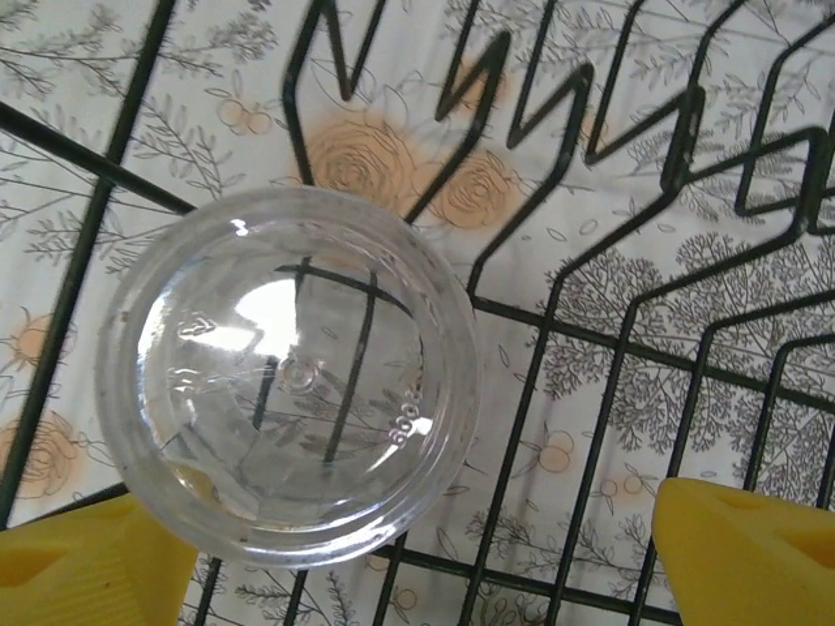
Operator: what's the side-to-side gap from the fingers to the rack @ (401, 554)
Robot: 8 millimetres to the left
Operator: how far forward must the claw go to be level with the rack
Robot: Roughly 53 millimetres
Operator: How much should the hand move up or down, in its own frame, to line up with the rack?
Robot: 77 millimetres down
